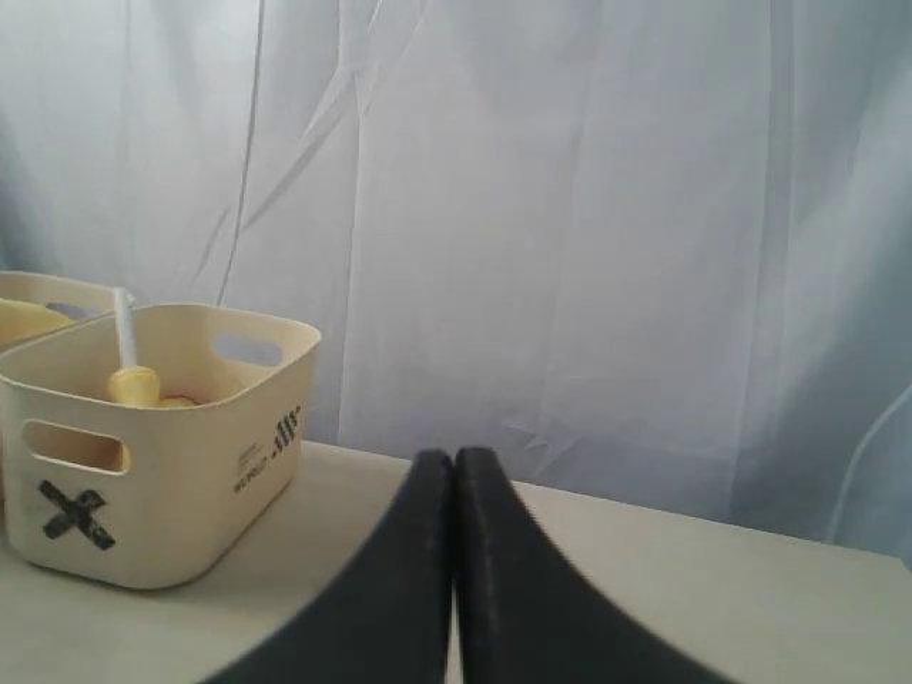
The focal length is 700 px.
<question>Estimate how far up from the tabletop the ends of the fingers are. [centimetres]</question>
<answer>26.6</answer>
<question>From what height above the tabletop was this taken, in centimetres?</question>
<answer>32.6</answer>
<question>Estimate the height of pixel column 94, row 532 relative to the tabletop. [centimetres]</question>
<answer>4.5</answer>
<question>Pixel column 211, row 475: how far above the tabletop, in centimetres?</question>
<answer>8.7</answer>
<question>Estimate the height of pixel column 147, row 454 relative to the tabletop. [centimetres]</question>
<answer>11.1</answer>
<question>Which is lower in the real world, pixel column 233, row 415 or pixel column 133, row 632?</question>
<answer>pixel column 133, row 632</answer>
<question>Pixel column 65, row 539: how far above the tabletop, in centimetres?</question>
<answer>3.4</answer>
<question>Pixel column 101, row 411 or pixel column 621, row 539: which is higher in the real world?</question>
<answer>pixel column 101, row 411</answer>
